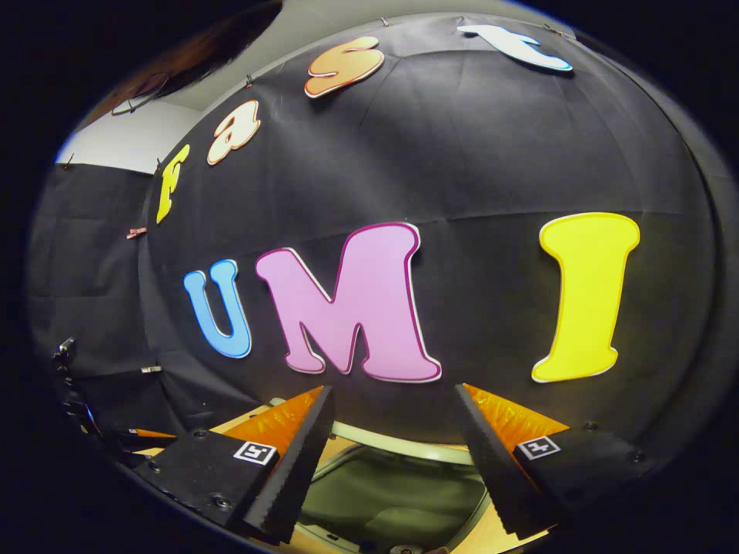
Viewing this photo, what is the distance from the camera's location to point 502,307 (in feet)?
0.973

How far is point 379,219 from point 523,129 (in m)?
0.259

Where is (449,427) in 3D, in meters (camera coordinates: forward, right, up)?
(0.384, 0.153, -0.337)

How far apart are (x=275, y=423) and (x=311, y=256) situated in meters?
0.344

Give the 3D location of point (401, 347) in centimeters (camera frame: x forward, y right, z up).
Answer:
(37.1, 4.9, -12.5)

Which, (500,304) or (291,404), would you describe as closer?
(291,404)

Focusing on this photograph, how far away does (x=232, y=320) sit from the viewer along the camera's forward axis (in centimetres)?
56.5

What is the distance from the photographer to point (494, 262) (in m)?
0.289

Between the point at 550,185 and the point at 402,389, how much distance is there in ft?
1.432

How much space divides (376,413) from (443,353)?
0.812 feet

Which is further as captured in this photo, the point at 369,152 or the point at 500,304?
the point at 369,152

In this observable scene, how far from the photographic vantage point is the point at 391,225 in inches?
13.29

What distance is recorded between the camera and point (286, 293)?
453 millimetres

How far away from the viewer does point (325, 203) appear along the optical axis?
0.382 m

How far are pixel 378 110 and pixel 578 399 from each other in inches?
25.98

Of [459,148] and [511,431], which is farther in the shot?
[459,148]

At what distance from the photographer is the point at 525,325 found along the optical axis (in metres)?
0.287

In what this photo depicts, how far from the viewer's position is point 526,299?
27.9 cm

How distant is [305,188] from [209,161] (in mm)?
422

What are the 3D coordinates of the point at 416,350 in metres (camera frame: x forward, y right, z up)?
(0.361, 0.072, -0.129)

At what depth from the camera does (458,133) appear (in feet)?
0.879

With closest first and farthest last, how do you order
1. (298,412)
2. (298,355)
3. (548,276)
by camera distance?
(298,412), (548,276), (298,355)

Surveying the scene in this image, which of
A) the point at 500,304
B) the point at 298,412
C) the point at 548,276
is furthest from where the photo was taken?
the point at 500,304
